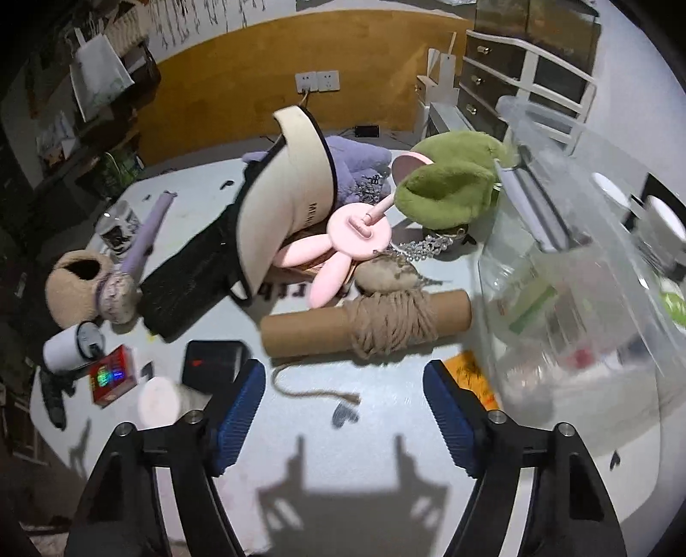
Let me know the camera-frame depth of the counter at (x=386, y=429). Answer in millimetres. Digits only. 214
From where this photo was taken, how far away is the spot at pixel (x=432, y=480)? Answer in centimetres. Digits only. 18
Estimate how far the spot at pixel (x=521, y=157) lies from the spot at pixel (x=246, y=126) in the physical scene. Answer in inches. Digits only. 43
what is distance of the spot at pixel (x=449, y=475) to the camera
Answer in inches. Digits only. 7
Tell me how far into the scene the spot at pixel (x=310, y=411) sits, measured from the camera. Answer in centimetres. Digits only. 23
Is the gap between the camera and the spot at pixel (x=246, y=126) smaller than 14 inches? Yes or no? no
